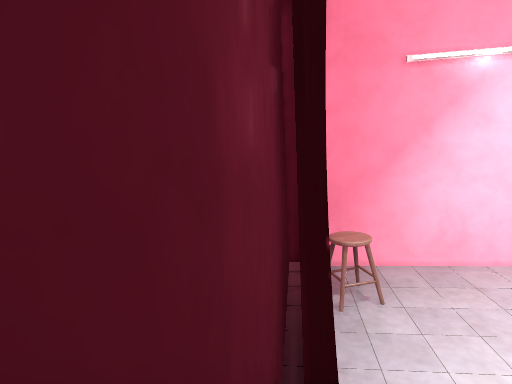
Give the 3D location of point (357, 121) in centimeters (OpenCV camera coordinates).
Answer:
(85.8, -59.6, 260.6)

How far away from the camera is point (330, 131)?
104.14 inches

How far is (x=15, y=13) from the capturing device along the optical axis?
0.110 meters

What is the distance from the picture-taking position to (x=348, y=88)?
2579 mm

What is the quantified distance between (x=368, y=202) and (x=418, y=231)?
0.494 meters

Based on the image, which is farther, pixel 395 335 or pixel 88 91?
pixel 395 335

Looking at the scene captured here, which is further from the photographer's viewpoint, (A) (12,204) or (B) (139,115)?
(B) (139,115)

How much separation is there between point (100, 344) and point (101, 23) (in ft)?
0.534

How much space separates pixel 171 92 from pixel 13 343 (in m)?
0.195

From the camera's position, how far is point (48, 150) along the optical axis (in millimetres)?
123

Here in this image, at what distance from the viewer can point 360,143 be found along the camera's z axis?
2.627m

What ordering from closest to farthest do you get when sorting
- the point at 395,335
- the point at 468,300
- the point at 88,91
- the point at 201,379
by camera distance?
the point at 88,91
the point at 201,379
the point at 395,335
the point at 468,300

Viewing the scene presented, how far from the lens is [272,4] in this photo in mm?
1600

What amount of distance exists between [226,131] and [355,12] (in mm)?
2606

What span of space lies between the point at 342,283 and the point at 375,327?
316 millimetres

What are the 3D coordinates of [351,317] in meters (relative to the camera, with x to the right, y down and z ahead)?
(0.603, 0.792, 1.946)

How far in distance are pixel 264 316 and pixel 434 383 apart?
1089 mm

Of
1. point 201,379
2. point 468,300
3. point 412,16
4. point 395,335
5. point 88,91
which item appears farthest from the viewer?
point 412,16

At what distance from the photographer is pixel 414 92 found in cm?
251.9

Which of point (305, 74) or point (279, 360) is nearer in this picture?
point (305, 74)

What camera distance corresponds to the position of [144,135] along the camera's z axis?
20.2 cm

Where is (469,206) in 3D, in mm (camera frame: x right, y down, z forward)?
(1791, 122, 2585)

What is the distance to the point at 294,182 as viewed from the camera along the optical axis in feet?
9.332
